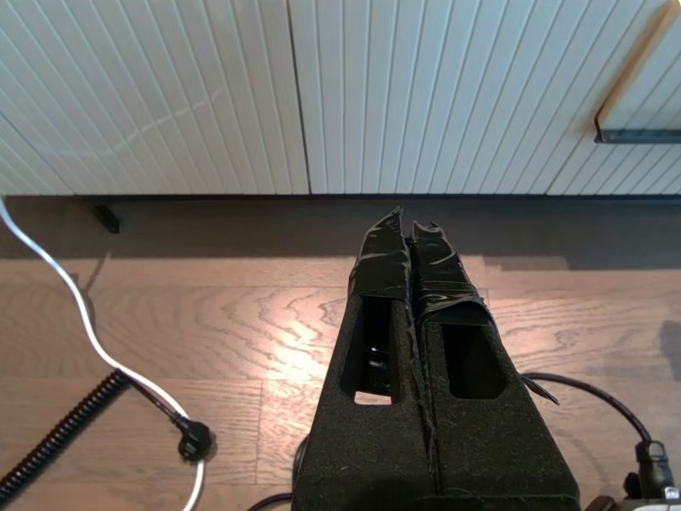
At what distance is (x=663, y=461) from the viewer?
0.50m

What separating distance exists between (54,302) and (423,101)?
610 mm

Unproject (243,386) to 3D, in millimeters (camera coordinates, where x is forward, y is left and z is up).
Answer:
(759, 133, -179)

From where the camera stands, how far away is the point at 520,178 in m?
0.68

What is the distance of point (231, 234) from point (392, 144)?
1.100ft

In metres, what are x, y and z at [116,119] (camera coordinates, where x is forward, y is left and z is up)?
(0.571, 0.229, 0.139)

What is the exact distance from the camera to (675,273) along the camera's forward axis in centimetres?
79.8

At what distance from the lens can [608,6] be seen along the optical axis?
1.415 feet

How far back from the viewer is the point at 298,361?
77.0 cm

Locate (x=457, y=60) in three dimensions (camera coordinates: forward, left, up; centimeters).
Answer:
(49.2, -10.4, 17.3)

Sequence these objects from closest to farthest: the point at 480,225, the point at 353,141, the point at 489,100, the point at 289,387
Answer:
the point at 489,100 < the point at 353,141 < the point at 289,387 < the point at 480,225

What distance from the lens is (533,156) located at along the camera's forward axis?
63.4cm

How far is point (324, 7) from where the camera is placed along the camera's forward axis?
0.44 m

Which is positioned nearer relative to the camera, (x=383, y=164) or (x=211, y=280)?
(x=383, y=164)

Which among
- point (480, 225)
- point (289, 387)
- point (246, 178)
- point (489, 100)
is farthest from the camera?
point (480, 225)

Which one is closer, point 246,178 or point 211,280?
point 246,178

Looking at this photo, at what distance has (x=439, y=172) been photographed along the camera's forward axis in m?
0.67

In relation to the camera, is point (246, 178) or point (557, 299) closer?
point (246, 178)

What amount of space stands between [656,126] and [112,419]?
2.470 ft

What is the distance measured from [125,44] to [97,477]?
0.55 meters

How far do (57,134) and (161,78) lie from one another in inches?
6.35

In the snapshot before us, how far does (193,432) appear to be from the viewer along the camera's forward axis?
698 mm

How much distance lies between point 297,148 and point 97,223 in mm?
412
